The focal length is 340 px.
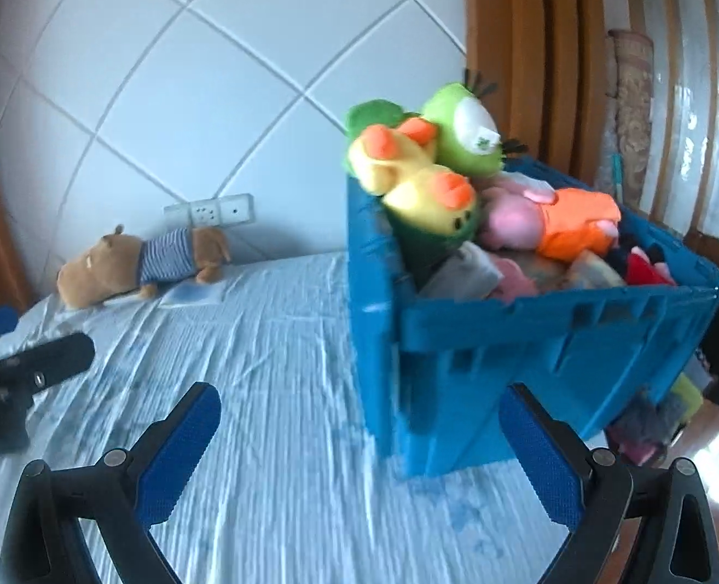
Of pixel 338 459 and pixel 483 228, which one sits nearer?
pixel 483 228

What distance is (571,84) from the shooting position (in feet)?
2.233

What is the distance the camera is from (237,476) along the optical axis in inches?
14.75

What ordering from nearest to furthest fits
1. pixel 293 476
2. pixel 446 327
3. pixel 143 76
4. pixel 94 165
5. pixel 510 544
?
pixel 446 327 → pixel 510 544 → pixel 293 476 → pixel 143 76 → pixel 94 165

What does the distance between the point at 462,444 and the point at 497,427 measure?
42 mm

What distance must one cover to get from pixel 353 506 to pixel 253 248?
0.743 meters

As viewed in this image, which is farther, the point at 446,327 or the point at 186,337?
the point at 186,337

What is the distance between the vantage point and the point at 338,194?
0.892 meters

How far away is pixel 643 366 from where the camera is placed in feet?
0.887

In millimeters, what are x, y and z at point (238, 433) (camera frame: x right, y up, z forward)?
(-174, -205, 435)

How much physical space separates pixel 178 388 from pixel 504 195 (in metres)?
0.566

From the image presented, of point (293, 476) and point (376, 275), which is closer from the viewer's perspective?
point (376, 275)

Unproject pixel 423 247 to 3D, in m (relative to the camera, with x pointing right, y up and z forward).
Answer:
(0.063, 0.044, 0.327)

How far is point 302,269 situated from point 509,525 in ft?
2.312

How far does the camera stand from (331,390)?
1.668ft

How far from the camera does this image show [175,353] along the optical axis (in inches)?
22.42

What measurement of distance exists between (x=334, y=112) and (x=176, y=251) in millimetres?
522

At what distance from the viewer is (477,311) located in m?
0.197

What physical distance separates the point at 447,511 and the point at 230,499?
268mm

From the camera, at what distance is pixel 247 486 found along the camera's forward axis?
364 mm

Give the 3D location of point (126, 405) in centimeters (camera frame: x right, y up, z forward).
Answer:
(-39.8, -19.6, 45.2)

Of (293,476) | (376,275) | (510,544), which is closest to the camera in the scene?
(376,275)

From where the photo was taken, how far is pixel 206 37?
1.933 ft
